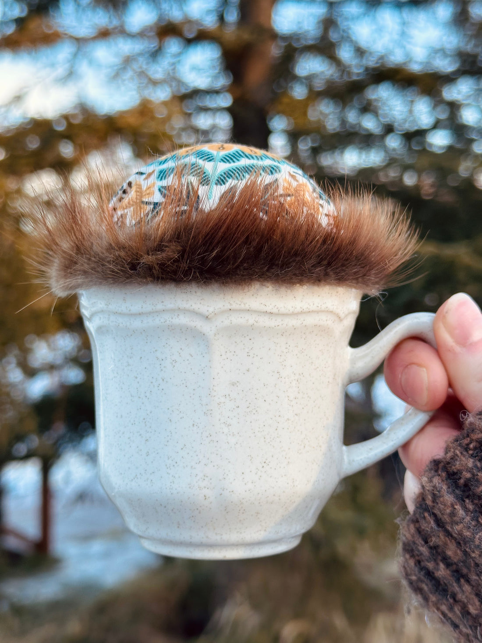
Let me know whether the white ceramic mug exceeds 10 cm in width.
No.
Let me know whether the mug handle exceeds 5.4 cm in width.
No.
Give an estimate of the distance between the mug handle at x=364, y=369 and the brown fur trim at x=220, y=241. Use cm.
6.9 cm.
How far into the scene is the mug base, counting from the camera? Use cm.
21.9 cm.
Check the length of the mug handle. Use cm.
5.0 cm.
